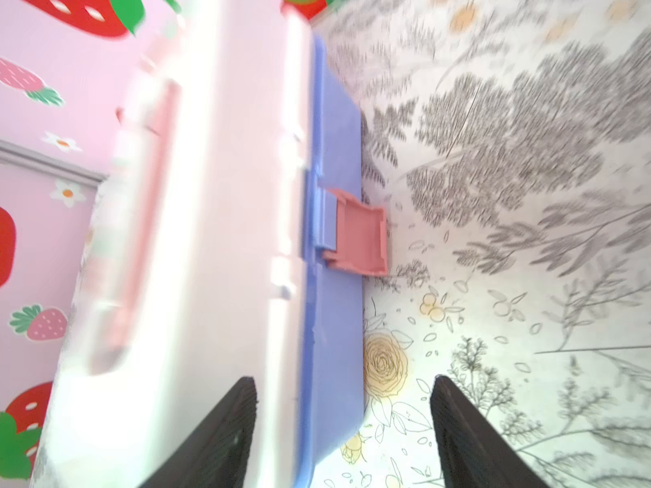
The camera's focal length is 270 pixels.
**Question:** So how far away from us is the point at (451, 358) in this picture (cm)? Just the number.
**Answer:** 16.2

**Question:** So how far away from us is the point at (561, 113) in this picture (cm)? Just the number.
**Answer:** 15.0

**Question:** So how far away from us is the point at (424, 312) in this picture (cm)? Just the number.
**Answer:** 17.7

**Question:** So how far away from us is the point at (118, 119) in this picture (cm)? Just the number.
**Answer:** 54.3

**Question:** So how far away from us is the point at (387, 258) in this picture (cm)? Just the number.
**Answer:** 20.0

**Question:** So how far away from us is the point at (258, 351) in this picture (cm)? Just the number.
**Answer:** 12.9

